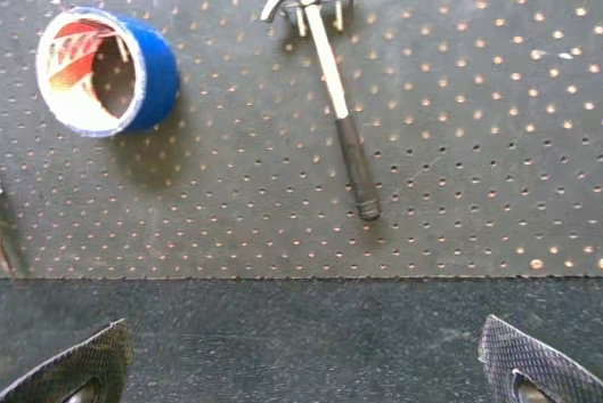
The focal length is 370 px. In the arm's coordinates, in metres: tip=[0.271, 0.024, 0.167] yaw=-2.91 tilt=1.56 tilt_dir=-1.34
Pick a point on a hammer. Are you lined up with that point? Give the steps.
Hammer: pixel (363, 192)
Where the gripper would land if lowered straight down: below the picture
Error right in the picture ~ 0.034 m
Error up in the picture ~ 0.207 m
Picture right, in the arm's axes = (cos(yaw), sin(yaw)) = (cos(-2.91), sin(-2.91)) = (-0.973, -0.230)
Picture up, in the arm's axes = (-sin(yaw), cos(yaw)) = (0.230, -0.973)
Move = error right * picture right + error up * picture up = 0.034 * (-0.973, -0.230) + 0.207 * (0.230, -0.973) = (0.015, -0.209) m
Goal = tip + move = (0.271, 0.024) + (0.015, -0.209) = (0.286, -0.185) m
Distance to move = sqrt(0.015**2 + (-0.209)**2) = 0.210 m
Lined up (within 0.02 m)? 0.210 >= 0.02, so no
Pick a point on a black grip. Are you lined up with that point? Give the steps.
Black grip: pixel (356, 160)
Where the gripper would land if lowered straight down: below the picture
Error right in the picture ~ 0.030 m
Error up in the picture ~ 0.212 m
Picture right, in the arm's axes = (cos(yaw), sin(yaw)) = (cos(-2.91), sin(-2.91)) = (-0.973, -0.230)
Picture up, in the arm's axes = (-sin(yaw), cos(yaw)) = (0.230, -0.973)
Move = error right * picture right + error up * picture up = 0.030 * (-0.973, -0.230) + 0.212 * (0.230, -0.973) = (0.020, -0.213) m
Goal = tip + move = (0.271, 0.024) + (0.020, -0.213) = (0.291, -0.189) m
Distance to move = sqrt(0.020**2 + (-0.213)**2) = 0.214 m
Lined up (within 0.02 m)? 0.214 >= 0.02, so no
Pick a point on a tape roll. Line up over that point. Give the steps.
Tape roll: pixel (105, 57)
Where the gripper would land if lowered straight down: below the picture
Error right in the picture ~ -0.171 m
Error up in the picture ~ 0.264 m
Picture right, in the arm's axes = (cos(yaw), sin(yaw)) = (cos(-2.91), sin(-2.91)) = (-0.973, -0.230)
Picture up, in the arm's axes = (-sin(yaw), cos(yaw)) = (0.230, -0.973)
Move = error right * picture right + error up * picture up = -0.171 * (-0.973, -0.230) + 0.264 * (0.230, -0.973) = (0.227, -0.218) m
Goal = tip + move = (0.271, 0.024) + (0.227, -0.218) = (0.498, -0.194) m
Distance to move = sqrt(0.227**2 + (-0.218)**2) = 0.315 m
Lined up before the move (within 0.02 m)? 0.315 >= 0.02, so no
